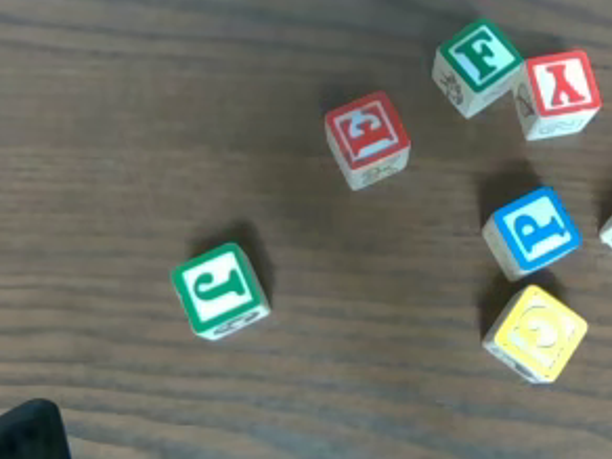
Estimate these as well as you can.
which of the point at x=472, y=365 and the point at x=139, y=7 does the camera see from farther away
Looks like the point at x=139, y=7.

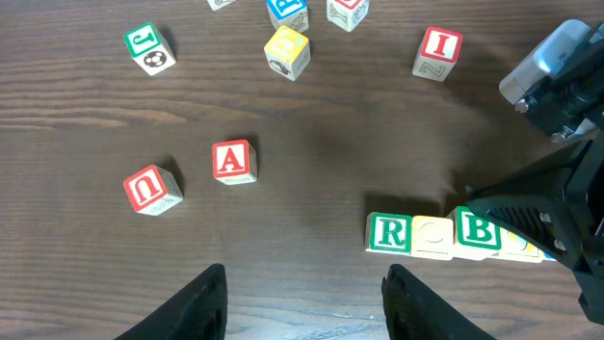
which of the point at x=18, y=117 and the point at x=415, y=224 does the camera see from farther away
Looks like the point at x=18, y=117.

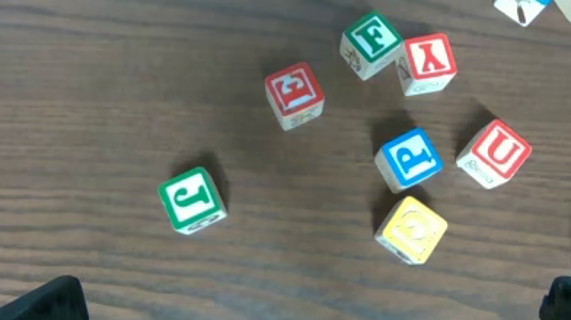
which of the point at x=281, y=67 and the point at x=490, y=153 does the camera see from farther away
Looks like the point at x=281, y=67.

